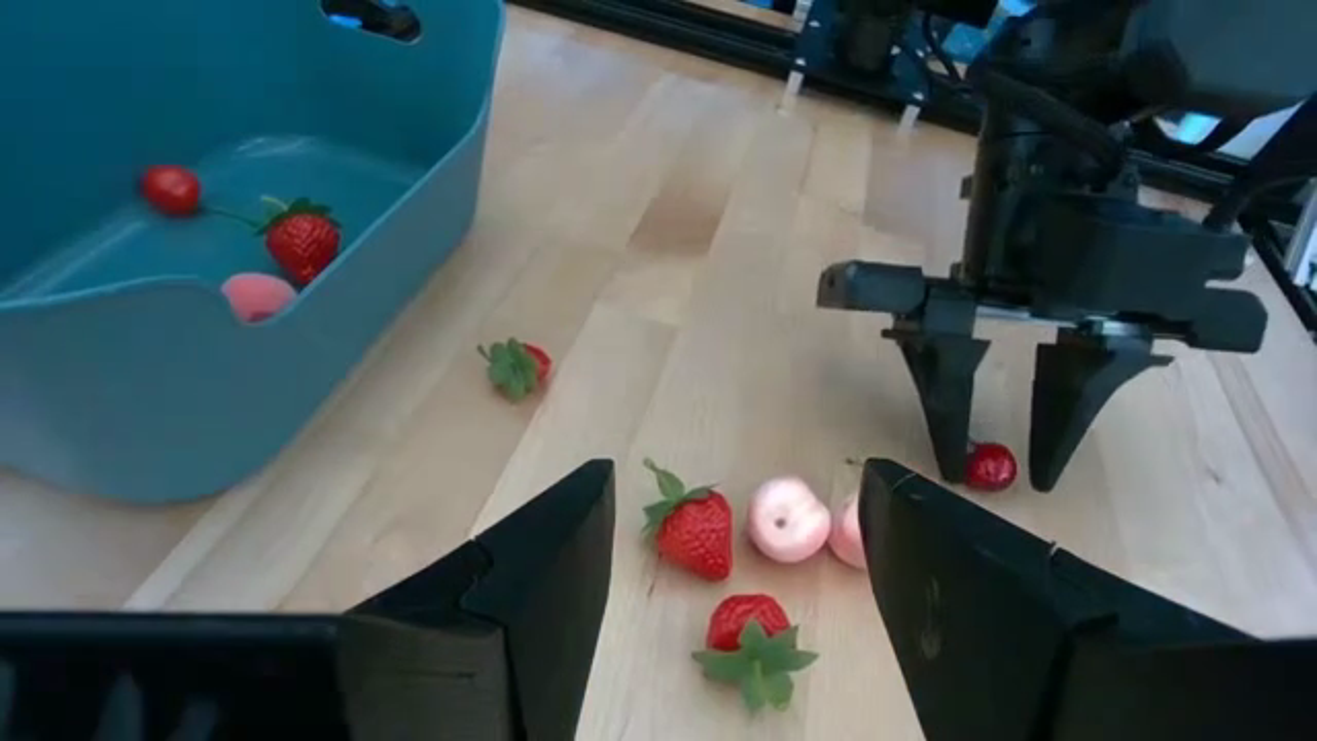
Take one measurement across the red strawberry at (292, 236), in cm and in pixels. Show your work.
Actual span: about 3.3 cm
Edges: (269, 252), (328, 213)
Span in the image = sqrt((328 - 269)^2 + (252 - 213)^2) = 71 px
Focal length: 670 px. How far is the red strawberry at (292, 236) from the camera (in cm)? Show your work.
Distance from the camera = focal length * actual span / span in the image = 670 * 3.3 / 71 = 31.1 cm
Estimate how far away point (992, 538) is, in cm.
7.6
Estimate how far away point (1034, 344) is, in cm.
40.7
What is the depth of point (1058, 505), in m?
0.324
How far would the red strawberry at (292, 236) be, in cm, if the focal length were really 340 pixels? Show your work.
Distance from the camera = focal length * actual span / span in the image = 340 * 3.3 / 71 = 15.8 cm
